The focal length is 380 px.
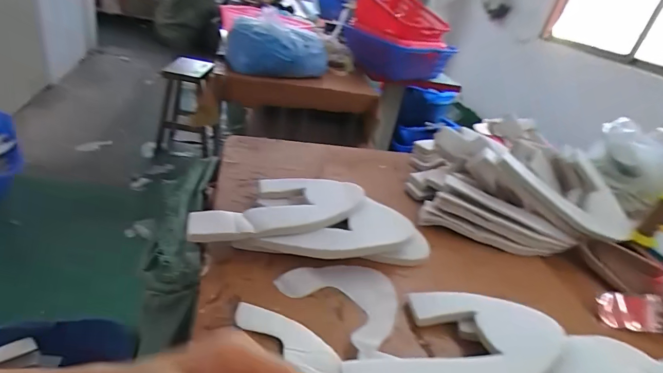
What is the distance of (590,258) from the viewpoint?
0.843m

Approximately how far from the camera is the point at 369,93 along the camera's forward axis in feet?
5.169

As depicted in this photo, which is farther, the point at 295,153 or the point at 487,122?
the point at 487,122

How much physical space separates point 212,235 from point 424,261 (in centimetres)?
38.5

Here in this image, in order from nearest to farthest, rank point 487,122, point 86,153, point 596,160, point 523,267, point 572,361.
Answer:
point 572,361
point 523,267
point 596,160
point 86,153
point 487,122

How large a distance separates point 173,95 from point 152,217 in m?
0.825

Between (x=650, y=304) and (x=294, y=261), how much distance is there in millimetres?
670

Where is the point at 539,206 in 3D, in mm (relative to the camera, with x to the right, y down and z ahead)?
(460, 45, 838)

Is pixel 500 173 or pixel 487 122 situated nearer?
pixel 500 173

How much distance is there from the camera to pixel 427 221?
823 mm

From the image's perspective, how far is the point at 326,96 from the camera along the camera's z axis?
1538 millimetres

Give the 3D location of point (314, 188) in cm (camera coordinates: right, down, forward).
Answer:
(-3.5, 0.5, 77.5)

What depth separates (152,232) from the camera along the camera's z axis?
155.6 centimetres

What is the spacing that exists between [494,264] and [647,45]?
226.1 cm

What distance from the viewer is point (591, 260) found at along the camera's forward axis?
843 millimetres

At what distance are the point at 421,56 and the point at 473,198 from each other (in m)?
1.108

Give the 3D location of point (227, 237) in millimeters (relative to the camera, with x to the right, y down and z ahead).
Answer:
(-167, 82, 610)

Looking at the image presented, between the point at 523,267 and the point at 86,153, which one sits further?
the point at 86,153

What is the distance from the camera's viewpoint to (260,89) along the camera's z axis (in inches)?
57.49

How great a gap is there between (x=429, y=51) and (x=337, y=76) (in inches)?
16.81

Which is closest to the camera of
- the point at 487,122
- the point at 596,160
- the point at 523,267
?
the point at 523,267

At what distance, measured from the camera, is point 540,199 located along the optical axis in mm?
824

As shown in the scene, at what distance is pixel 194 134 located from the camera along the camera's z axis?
6.794 ft
